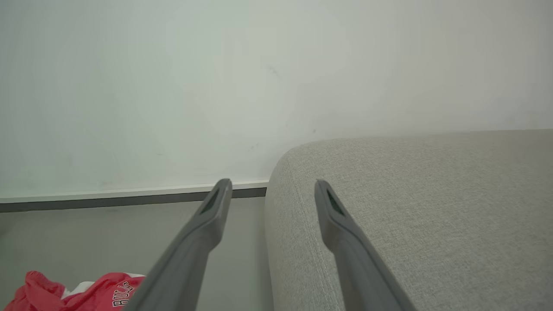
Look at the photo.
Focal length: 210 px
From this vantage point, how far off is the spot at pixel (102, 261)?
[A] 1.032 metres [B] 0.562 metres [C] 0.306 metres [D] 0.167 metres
[B]
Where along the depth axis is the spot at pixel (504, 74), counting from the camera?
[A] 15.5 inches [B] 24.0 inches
[B]
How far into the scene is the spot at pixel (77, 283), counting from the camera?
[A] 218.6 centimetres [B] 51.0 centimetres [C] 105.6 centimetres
[B]
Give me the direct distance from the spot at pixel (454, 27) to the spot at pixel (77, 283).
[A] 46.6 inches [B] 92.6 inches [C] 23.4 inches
[A]
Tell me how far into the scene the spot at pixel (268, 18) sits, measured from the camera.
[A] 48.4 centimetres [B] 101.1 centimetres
[A]
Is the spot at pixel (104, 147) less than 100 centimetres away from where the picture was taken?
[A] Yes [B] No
[A]
